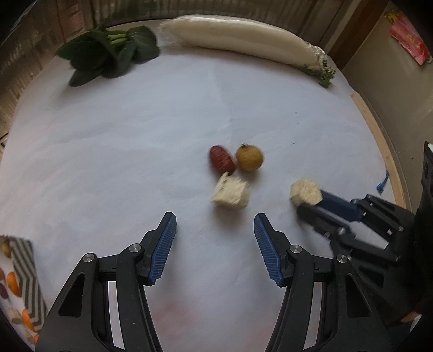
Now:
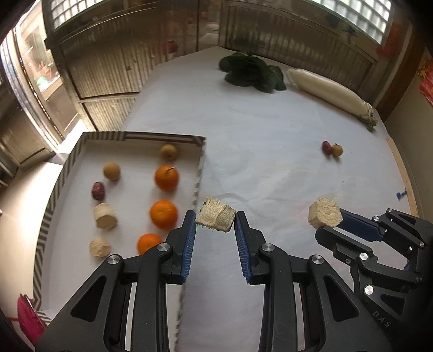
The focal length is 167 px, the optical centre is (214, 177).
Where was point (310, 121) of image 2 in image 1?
[193, 102]
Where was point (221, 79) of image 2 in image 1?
[64, 85]
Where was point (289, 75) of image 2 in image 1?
[163, 32]
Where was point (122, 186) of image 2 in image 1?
out of view
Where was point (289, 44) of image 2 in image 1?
out of view
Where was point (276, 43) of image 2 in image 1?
out of view
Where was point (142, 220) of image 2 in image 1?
out of view
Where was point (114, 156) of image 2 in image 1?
out of view
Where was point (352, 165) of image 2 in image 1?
[295, 174]
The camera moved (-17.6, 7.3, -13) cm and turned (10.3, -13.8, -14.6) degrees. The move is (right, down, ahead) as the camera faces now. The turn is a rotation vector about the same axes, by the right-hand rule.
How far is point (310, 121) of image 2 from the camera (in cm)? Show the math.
Match in image 1: (193, 102)
Lens distortion: too large to triangulate
Depth by eye ≈ 31.1 cm
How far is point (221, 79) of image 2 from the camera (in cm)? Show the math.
Match in image 1: (64, 85)
Lens distortion: too large to triangulate
Depth by eye ≈ 36.9 cm
